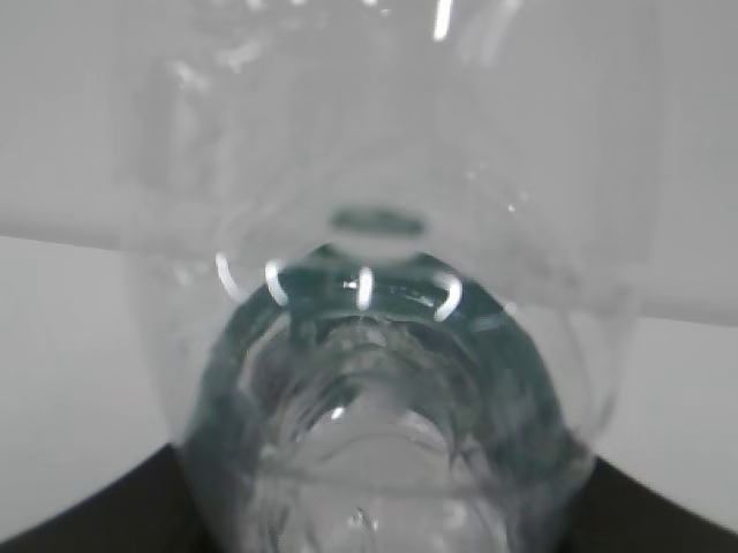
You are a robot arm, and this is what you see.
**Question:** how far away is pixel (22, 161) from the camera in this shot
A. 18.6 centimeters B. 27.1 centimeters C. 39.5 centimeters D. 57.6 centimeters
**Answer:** C. 39.5 centimeters

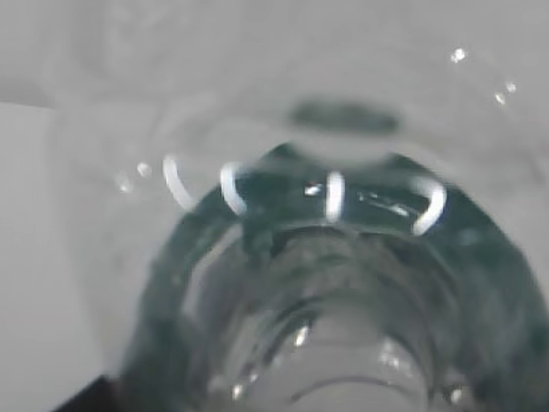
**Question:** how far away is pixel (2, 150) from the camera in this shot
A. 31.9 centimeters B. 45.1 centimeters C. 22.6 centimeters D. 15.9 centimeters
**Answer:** A. 31.9 centimeters

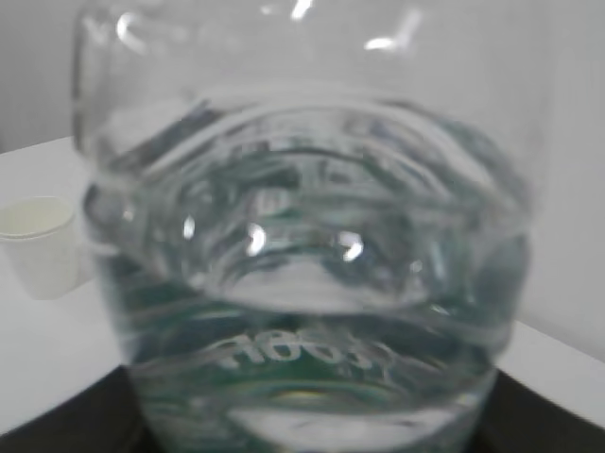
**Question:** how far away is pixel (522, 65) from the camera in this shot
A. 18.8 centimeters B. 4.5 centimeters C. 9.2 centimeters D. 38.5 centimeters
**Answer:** D. 38.5 centimeters

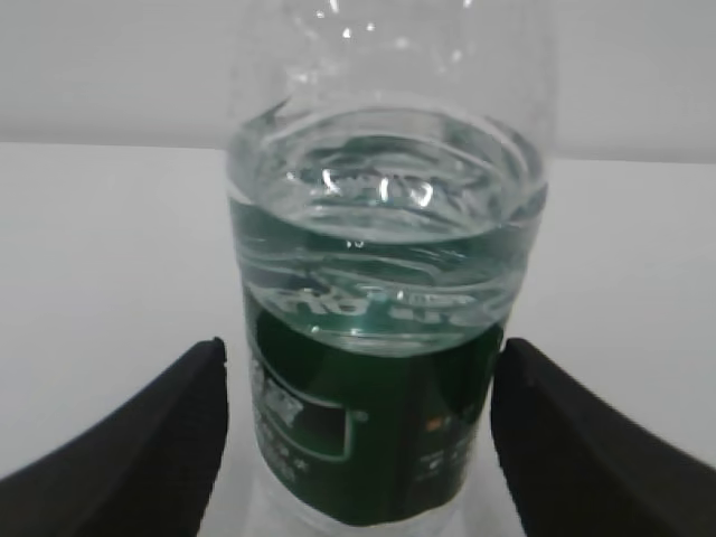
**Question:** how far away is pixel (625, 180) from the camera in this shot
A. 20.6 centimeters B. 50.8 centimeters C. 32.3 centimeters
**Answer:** C. 32.3 centimeters

